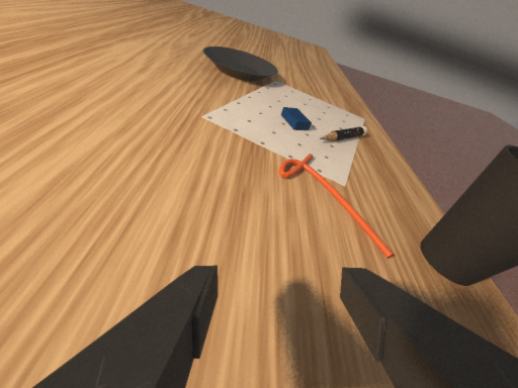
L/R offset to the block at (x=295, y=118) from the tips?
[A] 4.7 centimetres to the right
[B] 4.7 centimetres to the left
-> A
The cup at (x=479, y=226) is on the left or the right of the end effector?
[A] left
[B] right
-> B
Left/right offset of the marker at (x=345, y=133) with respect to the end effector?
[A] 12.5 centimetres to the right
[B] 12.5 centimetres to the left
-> A
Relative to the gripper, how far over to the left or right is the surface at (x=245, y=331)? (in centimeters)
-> 1.7 centimetres to the left
